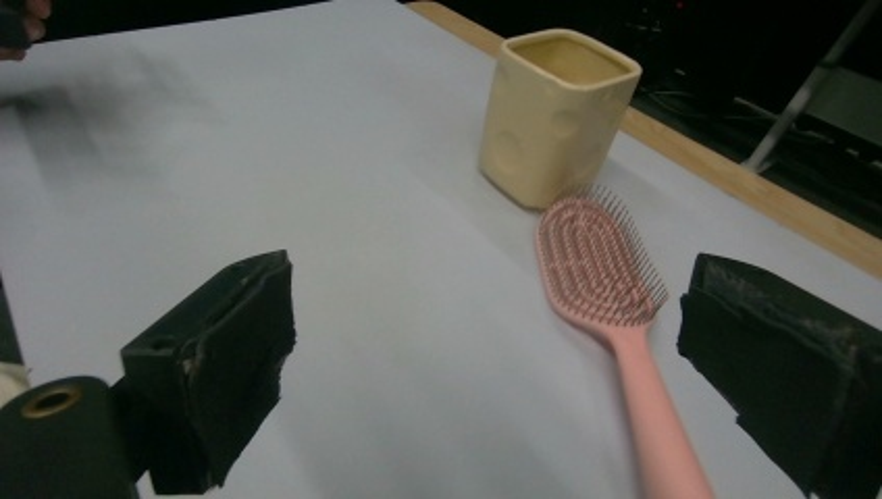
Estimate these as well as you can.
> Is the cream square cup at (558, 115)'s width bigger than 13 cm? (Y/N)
N.
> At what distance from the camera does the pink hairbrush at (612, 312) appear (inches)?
It's 11 in away.
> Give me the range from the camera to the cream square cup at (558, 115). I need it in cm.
Roughly 30 cm.
